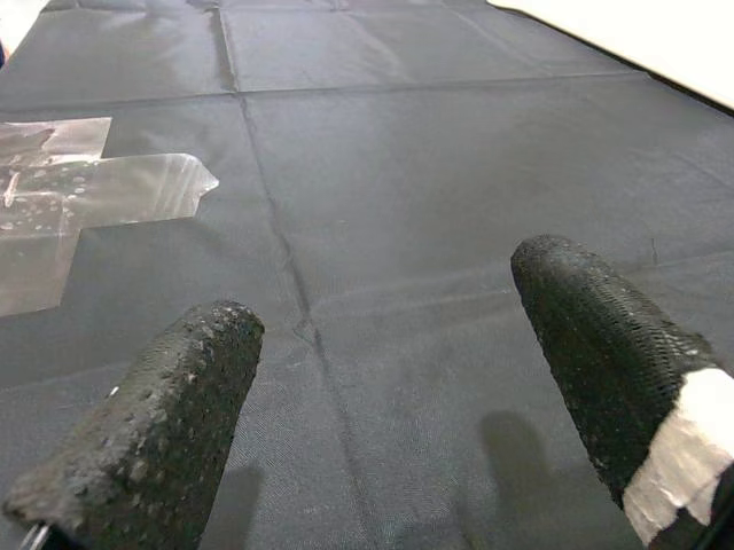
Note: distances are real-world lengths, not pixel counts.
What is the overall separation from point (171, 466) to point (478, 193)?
0.224m

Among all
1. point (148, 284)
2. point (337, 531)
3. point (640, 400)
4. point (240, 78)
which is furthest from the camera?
point (240, 78)

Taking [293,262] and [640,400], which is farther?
[293,262]

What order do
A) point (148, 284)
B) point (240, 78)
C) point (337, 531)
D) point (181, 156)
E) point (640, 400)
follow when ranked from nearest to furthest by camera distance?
1. point (640, 400)
2. point (337, 531)
3. point (148, 284)
4. point (181, 156)
5. point (240, 78)

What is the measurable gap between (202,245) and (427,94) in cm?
22.0

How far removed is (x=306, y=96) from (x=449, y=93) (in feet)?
0.357

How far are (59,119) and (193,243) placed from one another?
6.32 inches

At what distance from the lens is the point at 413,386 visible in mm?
166

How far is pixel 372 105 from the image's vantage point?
32.9cm

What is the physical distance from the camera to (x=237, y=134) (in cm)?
28.8

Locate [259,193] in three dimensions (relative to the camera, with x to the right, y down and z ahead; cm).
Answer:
(-5.9, -4.3, 24.5)

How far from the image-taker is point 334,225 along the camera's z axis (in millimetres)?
229

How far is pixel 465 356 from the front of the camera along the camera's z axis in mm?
177

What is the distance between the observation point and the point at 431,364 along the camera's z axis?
0.569 ft

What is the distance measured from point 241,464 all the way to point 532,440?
95 mm

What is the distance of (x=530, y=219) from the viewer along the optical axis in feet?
0.797

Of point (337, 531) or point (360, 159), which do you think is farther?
point (360, 159)

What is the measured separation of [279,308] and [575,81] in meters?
0.336

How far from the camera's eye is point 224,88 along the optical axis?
1.103 feet

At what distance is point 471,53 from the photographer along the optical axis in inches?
16.54

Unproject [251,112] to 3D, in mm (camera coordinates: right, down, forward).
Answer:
(-81, -109, 310)

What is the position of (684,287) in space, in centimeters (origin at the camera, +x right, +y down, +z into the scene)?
(14.5, 0.6, 21.3)

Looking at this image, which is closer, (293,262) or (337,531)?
(337,531)
